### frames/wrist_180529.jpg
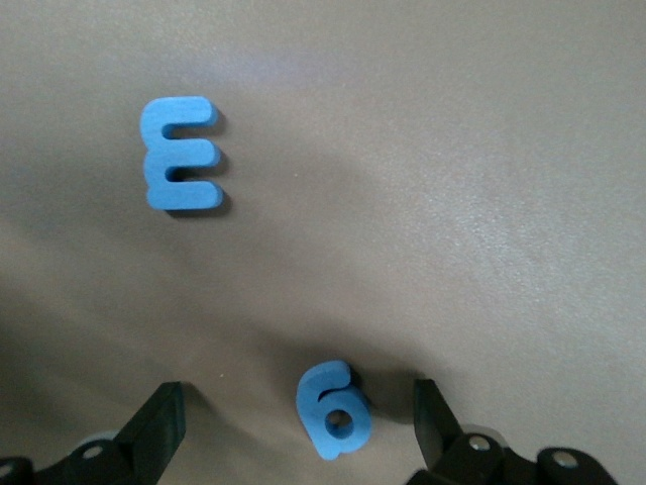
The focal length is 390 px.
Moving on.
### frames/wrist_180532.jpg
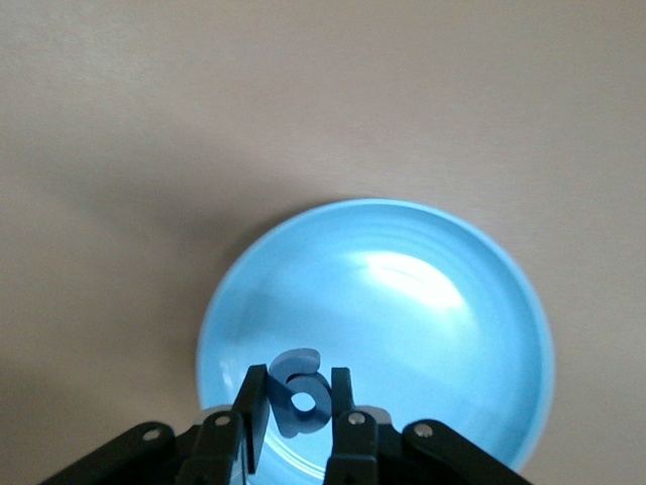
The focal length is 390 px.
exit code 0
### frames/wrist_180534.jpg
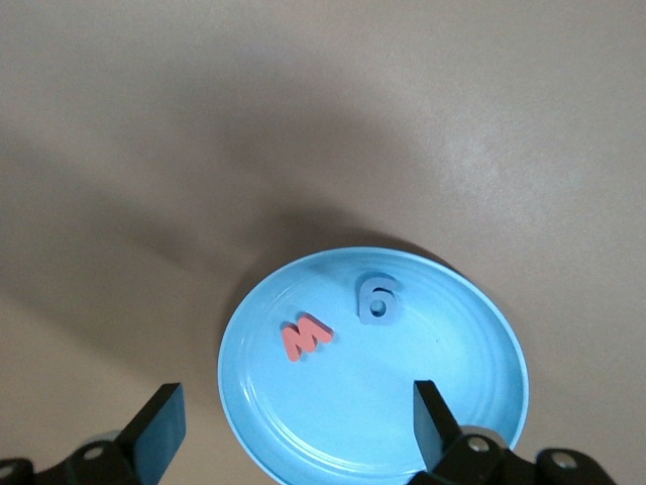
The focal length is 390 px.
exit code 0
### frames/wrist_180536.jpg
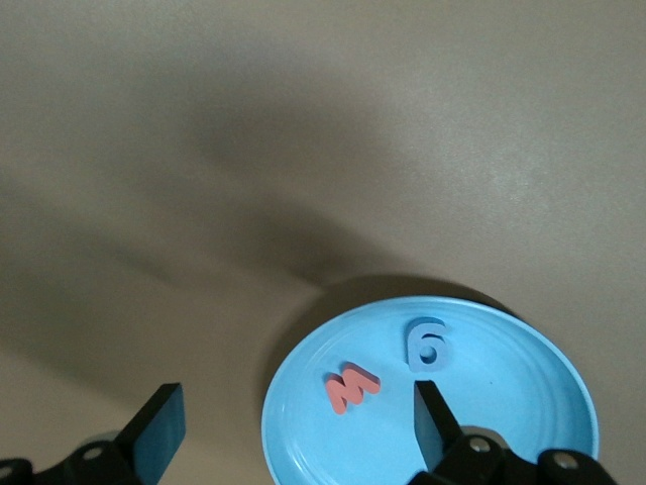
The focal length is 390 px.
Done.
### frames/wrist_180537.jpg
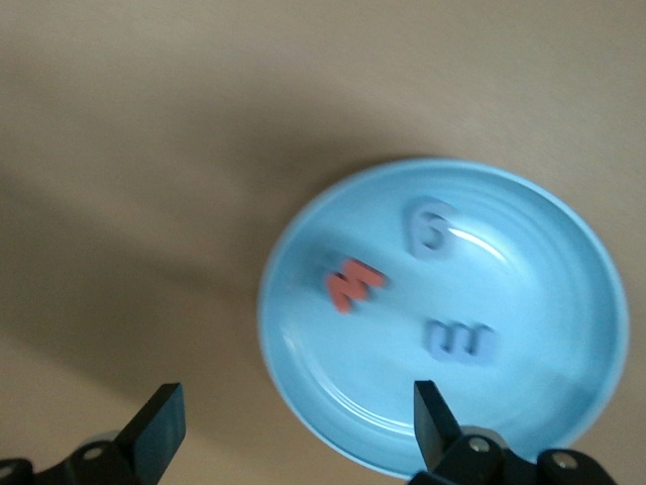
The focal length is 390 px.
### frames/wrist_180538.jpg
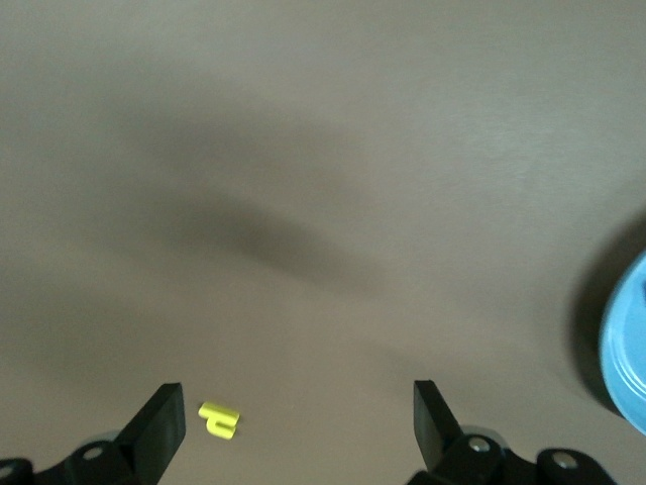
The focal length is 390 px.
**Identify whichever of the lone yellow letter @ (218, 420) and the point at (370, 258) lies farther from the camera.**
The lone yellow letter @ (218, 420).

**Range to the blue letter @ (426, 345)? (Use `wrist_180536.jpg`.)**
231 mm.

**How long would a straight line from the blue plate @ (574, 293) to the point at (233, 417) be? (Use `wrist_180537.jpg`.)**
241 mm.

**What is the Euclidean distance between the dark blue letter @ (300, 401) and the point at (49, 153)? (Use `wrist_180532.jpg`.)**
208 mm.

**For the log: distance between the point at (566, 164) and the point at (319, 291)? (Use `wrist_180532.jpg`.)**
166 mm.

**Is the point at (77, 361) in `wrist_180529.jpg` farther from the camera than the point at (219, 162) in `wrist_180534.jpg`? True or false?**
False.

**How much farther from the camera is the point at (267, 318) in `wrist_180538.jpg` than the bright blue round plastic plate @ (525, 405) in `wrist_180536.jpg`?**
67 mm.

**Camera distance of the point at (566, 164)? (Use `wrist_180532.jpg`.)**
231 mm.

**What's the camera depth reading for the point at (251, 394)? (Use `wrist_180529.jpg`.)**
147 mm.

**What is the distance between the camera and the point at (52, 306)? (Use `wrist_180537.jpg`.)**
294 mm.

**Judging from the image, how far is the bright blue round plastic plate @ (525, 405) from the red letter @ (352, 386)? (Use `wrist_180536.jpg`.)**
108 mm.

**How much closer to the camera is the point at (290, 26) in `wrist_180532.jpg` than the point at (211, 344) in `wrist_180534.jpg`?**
59 mm.

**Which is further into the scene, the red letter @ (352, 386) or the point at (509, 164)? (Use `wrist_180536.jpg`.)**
The red letter @ (352, 386).

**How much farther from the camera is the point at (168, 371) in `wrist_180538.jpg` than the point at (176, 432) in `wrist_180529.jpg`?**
189 mm.

